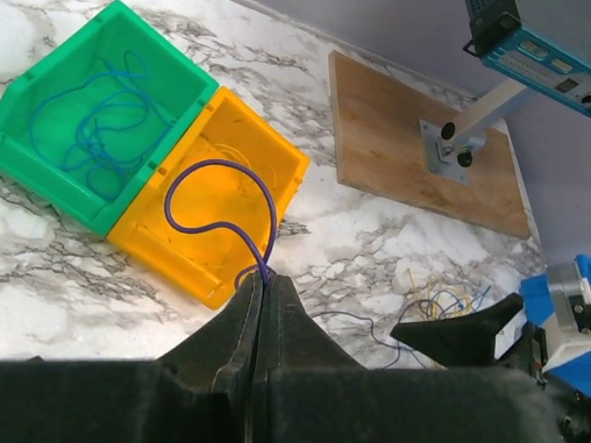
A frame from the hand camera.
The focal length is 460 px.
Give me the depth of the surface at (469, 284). 699 mm
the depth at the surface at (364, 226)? 613 mm
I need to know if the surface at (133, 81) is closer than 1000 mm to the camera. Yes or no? yes
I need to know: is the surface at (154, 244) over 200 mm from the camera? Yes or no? yes
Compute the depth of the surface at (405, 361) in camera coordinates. 571 mm
